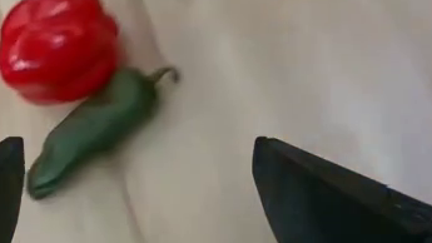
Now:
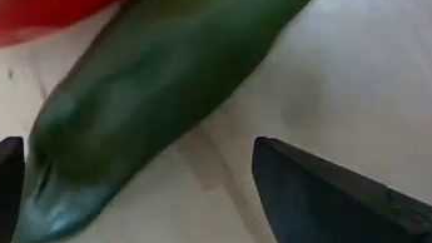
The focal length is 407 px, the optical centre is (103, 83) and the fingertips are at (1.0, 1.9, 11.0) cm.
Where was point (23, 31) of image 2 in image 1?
[49, 100]
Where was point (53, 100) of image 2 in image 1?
[53, 127]
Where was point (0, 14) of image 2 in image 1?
[42, 92]
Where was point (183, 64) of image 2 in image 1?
[98, 123]
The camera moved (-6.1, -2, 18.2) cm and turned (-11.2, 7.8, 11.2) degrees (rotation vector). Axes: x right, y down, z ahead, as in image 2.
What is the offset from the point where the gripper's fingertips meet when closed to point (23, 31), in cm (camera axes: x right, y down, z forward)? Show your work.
In image 1: (49, 100)
Lens distortion: small
With the camera's turn undone = (49, 100) rotated by (11.2, -7.8, -11.2) degrees = (-13, 36)
Shift in x = -13 − 23 = -36 px
Pixels from centre = -13 − 103 = -116 px
Depth = (focal length × move right − pixels from centre × move ahead) / shift = (407 × (-6.1) − (-116) × 18.2) / (-36) = (-2482.7 − (-2111.2)) / (-36) = -371.5 / (-36) = 10.3 cm
Right of the camera = (x − centre x) × depth / focal length = (23 − 103) × 10.3 / 407 = -2.0 cm
Down from the camera = (y − centre y) × depth / focal length = (31 − 83) × 10.3 / 407 = -1.3 cm
From the fingertips = (right, down, depth) − fingertips = (-2.0, -1.3, 10.3) − (1.0, 1.9, 11.0) = (-3.0, -3.2, -0.7) cm
Would the fingertips close on that exact spot? no
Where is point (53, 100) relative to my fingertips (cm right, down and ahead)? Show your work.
In image 1: (53, 127)
Lens distortion: small
With the camera's turn undone = (53, 127) rotated by (11.2, -7.8, -11.2) degrees = (-2, 62)
Shift in x = -2 − 53 = -55 px
Pixels from centre = -2 − 103 = -105 px
Depth = (focal length × move right − pixels from centre × move ahead) / shift = (407 × (-6.1) − (-105) × 18.2) / (-55) = (-2482.7 − (-1911)) / (-55) = -571.7 / (-55) = 10.4 cm
Right of the camera = (x − centre x) × depth / focal length = (53 − 103) × 10.4 / 407 = -1.3 cm
Down from the camera = (y − centre y) × depth / focal length = (100 − 83) × 10.4 / 407 = 0.4 cm
From the fingertips = (right, down, depth) − fingertips = (-1.3, 0.4, 10.4) − (1.0, 1.9, 11.0) = (-2.3, -1.5, -0.6) cm
Would the fingertips close on that exact spot? maybe
